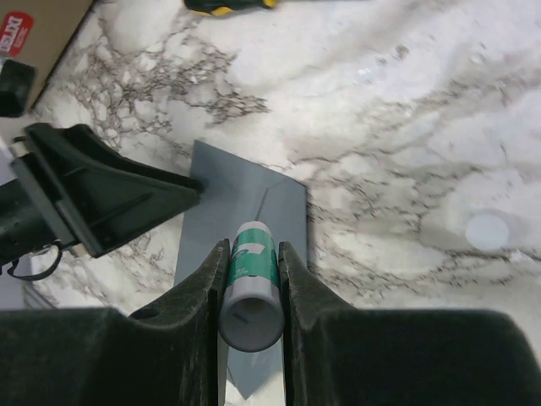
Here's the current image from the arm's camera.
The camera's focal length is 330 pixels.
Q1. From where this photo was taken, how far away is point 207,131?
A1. The depth is 30.5 cm.

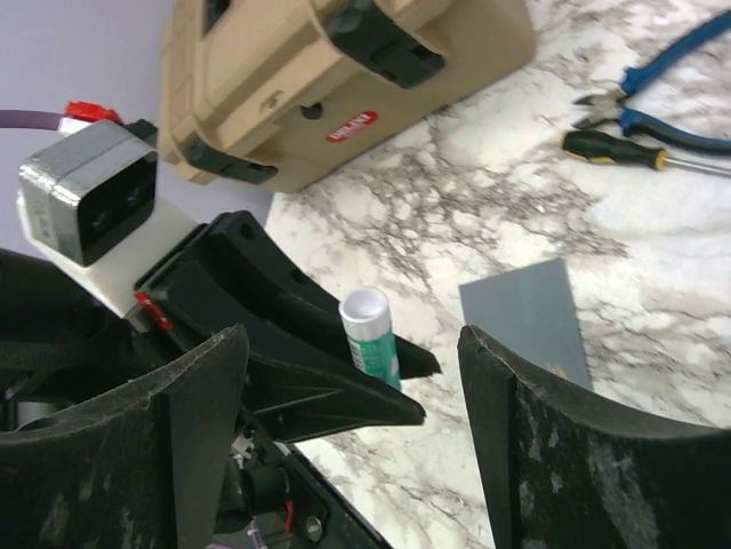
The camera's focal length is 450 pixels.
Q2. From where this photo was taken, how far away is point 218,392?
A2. The depth is 12.2 cm.

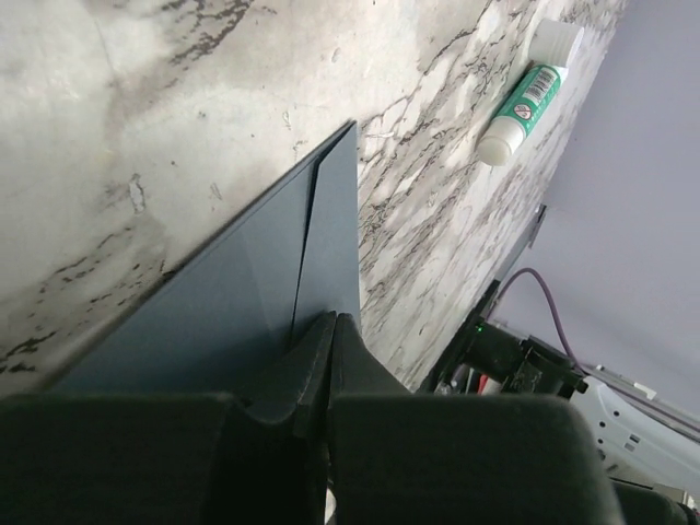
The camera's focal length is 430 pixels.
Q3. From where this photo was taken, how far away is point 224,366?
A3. The depth is 10.7 cm.

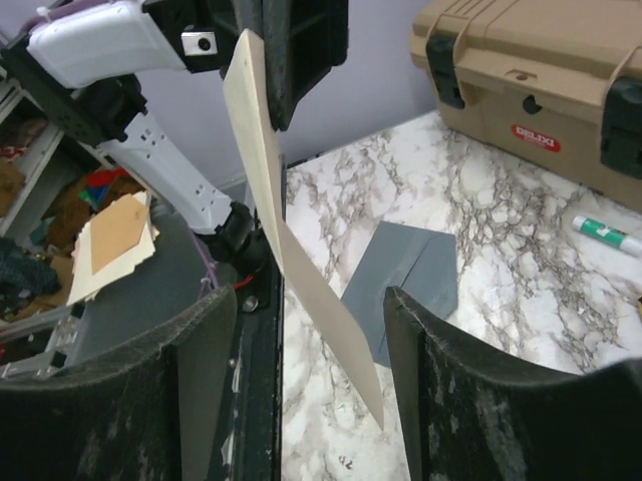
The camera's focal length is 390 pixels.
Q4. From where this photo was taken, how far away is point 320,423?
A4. The depth is 51.6 cm.

